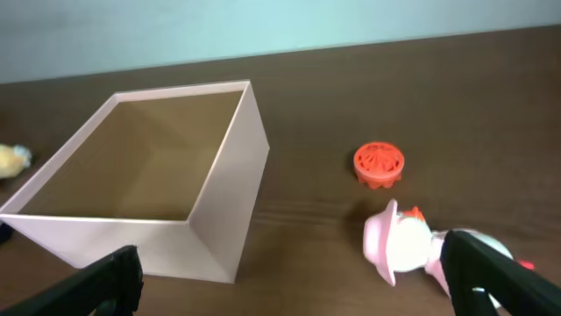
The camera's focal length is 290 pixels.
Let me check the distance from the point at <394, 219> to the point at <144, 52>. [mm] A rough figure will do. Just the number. 675
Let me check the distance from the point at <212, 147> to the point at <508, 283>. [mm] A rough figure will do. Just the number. 368
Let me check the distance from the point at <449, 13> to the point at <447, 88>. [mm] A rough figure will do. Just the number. 189
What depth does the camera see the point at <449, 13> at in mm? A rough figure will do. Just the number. 494
